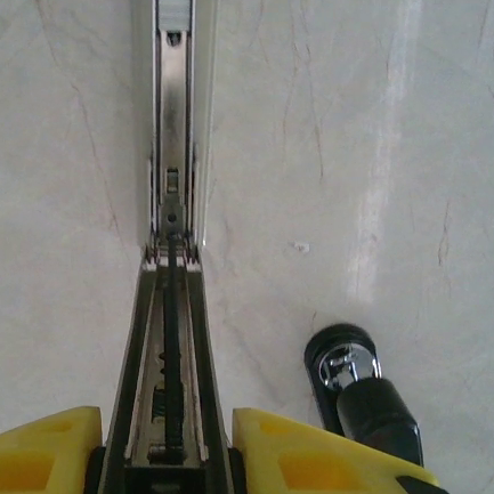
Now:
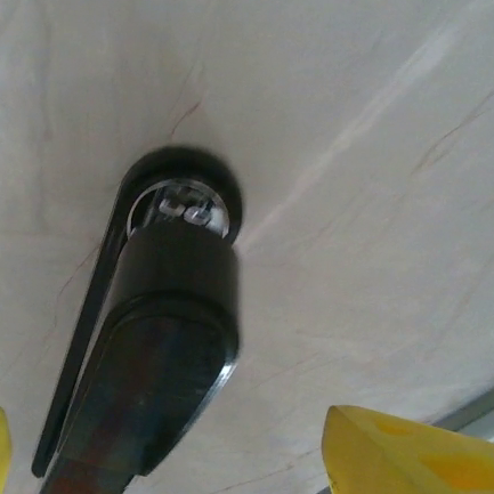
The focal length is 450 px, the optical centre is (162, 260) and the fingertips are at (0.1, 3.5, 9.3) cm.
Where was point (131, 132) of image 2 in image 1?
[294, 341]
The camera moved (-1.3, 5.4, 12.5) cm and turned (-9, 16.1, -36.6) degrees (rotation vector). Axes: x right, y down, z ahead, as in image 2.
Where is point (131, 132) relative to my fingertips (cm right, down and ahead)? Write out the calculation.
In image 1: (294, 341)
Lens distortion: small
Corrected for the turn = (294, 341) rotated by (9, -16.1, 36.6) degrees = (122, 294)
Shift in y = 294 - 132 = 162 px
Pixels from centre = 294 - 260 = 34 px
Depth = (focal length * move down - pixels from centre * move ahead) / shift = (450 * 5.4 - 34 * 12.5) / 162 = (2430 - 425) / 162 = 2005 / 162 = 12.4 cm
Right of the camera = (x - centre x) * depth / focal length = (131 - 162) * 12.4 / 450 = -0.9 cm
Down from the camera = (y - centre y) * depth / focal length = (132 - 260) * 12.4 / 450 = -3.5 cm
From the fingertips = (right, down, depth) - fingertips = (-0.9, -3.5, 12.4) - (0.1, 3.5, 9.3) = (-1.0, -7.0, 3.1) cm
Between the fingers? no
